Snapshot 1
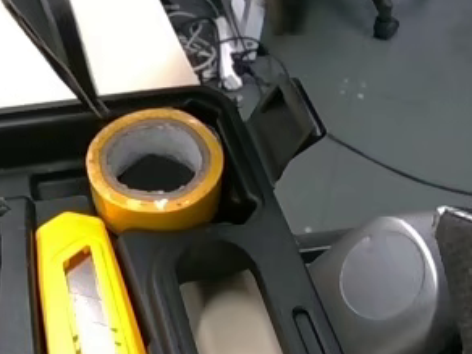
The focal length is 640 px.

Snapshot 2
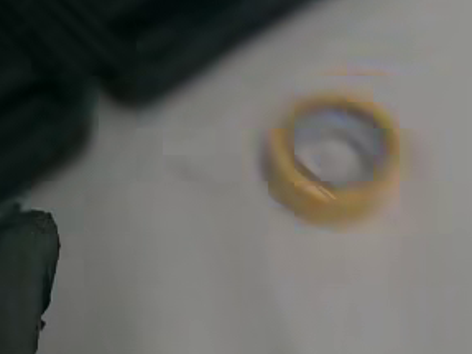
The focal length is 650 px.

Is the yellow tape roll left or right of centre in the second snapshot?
right
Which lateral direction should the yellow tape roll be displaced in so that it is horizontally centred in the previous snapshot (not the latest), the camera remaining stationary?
right
